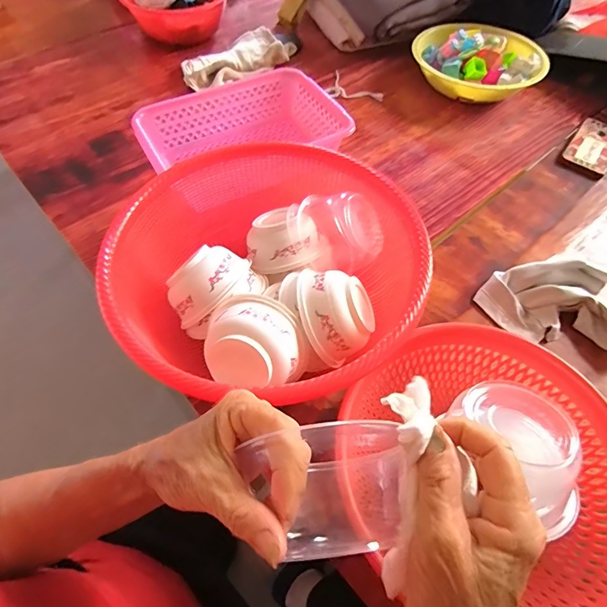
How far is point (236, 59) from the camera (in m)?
0.827
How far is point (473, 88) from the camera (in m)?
0.762
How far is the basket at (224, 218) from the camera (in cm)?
48.9
